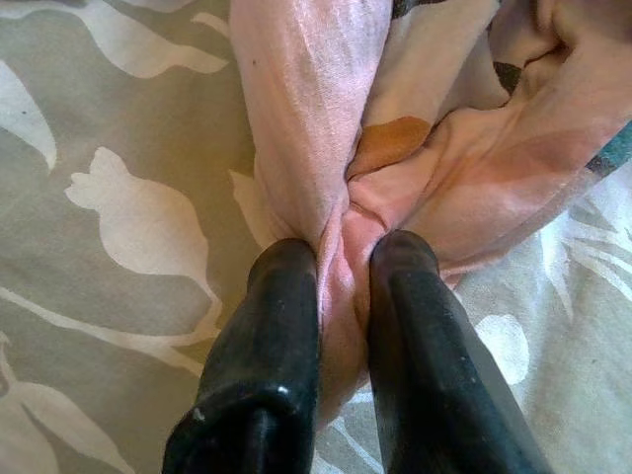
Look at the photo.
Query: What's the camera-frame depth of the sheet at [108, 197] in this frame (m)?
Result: Approximately 0.102m.
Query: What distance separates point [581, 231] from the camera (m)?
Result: Approximately 0.109m.
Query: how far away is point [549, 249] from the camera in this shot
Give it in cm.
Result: Approximately 10.9cm.
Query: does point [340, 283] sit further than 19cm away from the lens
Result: No.
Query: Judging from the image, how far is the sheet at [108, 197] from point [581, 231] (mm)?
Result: Approximately 128mm.
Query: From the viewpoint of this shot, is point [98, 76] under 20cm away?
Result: Yes.
